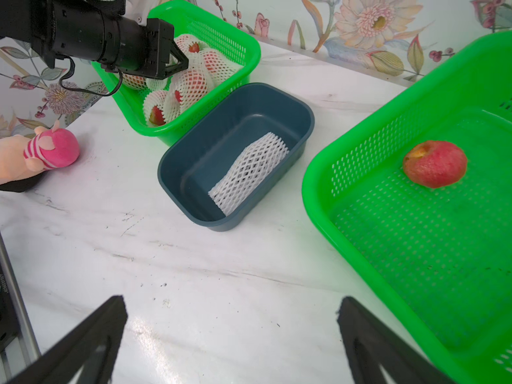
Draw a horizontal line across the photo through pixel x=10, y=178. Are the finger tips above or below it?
Below
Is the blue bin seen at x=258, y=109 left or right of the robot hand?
Right
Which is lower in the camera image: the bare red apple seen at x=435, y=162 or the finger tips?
The finger tips
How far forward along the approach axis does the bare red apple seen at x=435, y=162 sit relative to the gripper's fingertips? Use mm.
Approx. 194 mm
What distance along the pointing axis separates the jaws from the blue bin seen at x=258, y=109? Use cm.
Approx. 38.4 cm
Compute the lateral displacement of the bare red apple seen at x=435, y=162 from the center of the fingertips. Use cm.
24.9 cm right
